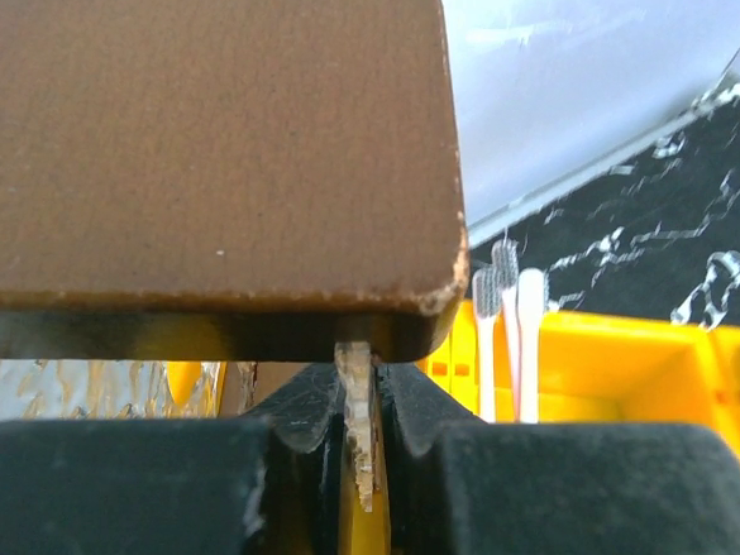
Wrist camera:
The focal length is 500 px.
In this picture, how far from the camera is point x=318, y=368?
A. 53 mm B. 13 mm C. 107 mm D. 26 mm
C

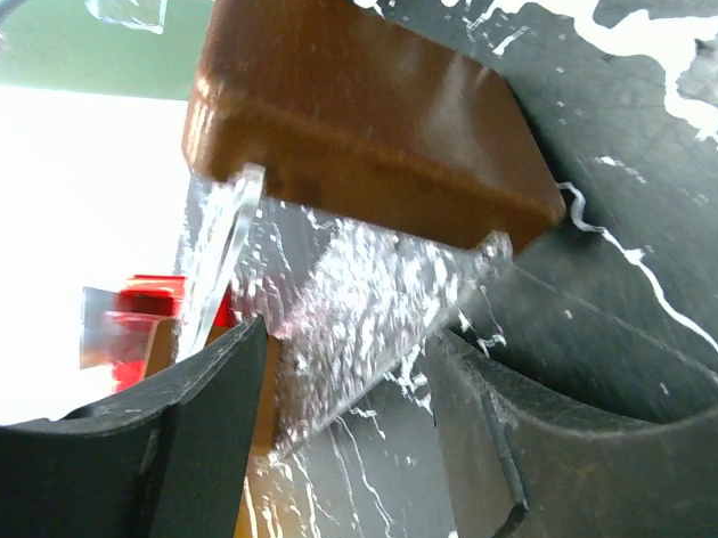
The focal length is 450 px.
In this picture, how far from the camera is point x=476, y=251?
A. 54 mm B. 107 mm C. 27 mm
B

